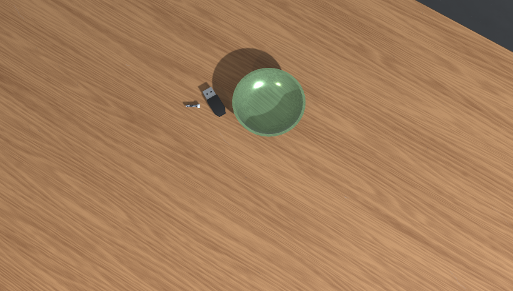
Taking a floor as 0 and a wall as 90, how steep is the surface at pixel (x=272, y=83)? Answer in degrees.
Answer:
43°
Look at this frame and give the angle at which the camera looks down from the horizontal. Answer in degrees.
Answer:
73°
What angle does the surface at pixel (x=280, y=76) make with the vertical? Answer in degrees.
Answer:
29°
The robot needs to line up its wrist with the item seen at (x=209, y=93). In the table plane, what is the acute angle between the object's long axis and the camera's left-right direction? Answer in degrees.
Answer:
59°
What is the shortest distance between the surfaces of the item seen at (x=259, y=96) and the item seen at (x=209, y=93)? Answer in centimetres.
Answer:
1.6 cm
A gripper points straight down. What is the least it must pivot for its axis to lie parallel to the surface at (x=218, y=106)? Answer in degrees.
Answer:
90°
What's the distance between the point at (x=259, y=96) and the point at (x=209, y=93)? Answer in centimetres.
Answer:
5.8 cm
